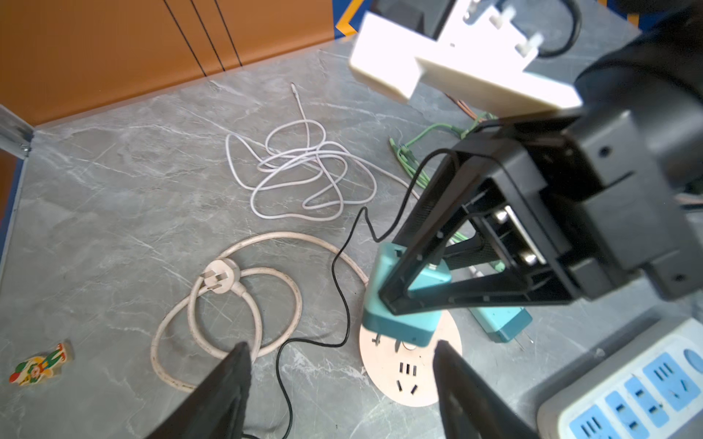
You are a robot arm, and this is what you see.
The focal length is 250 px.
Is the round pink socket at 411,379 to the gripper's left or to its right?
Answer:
Right
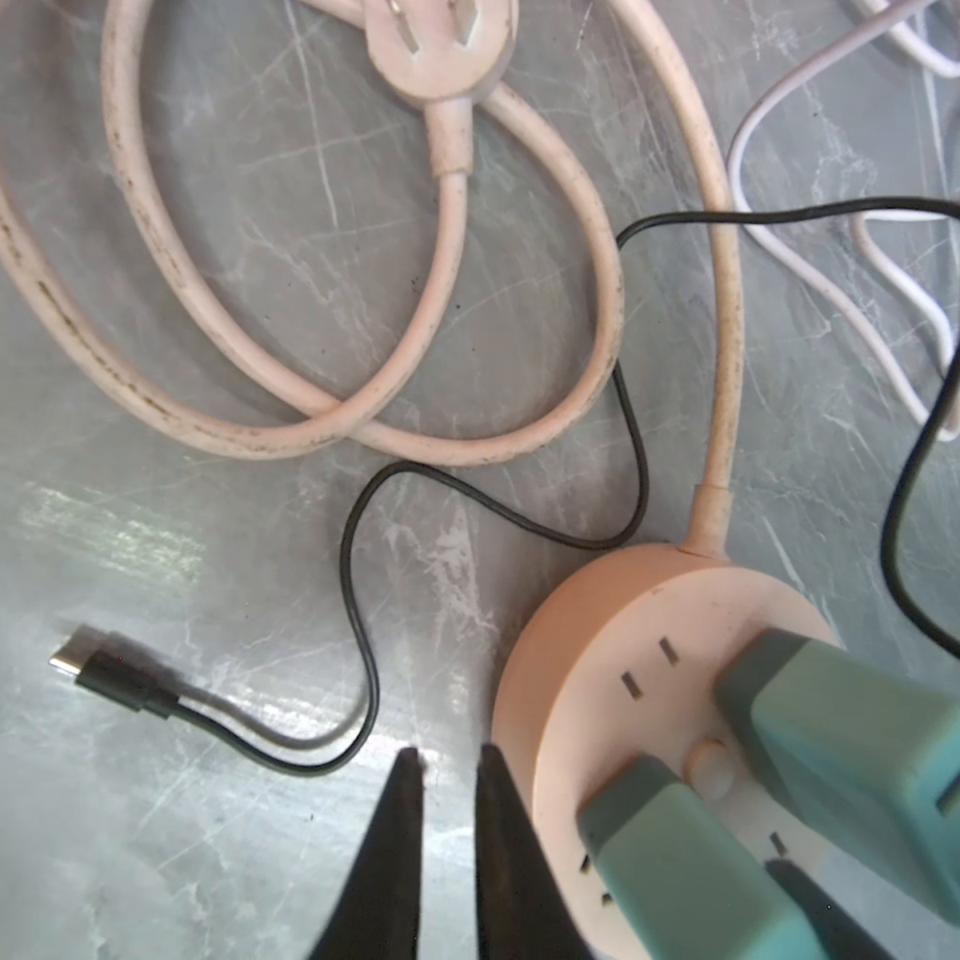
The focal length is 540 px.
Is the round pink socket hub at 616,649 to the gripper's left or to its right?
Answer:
Right
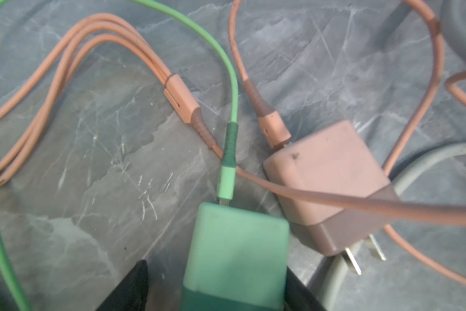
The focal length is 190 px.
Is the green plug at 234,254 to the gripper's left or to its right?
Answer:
Right
